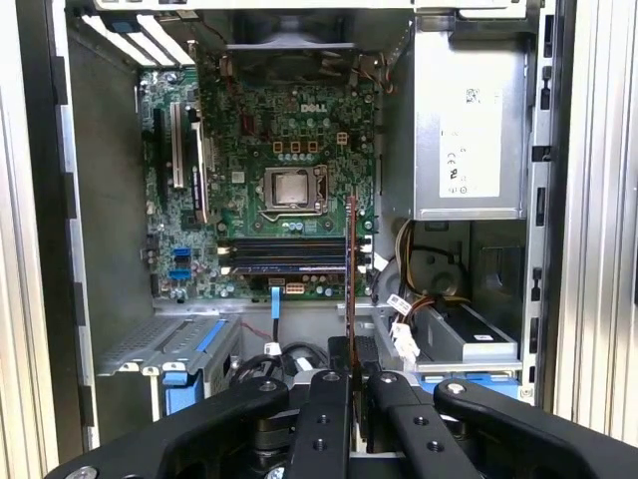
For this image, determine the depth of point x=442, y=253. Answer in cm. Tell me briefly.

The camera sees point x=442, y=253 at a depth of 43.4 cm.

How far off is point x=336, y=283 from whoever took this picture? Answer in cm. Use a full sentence.

As far as I can tell, point x=336, y=283 is 42.6 cm from the camera.

Where along the depth axis is point x=481, y=207, counting from the camera? Answer in cm. Use a full sentence.

As far as I can tell, point x=481, y=207 is 28.0 cm from the camera.

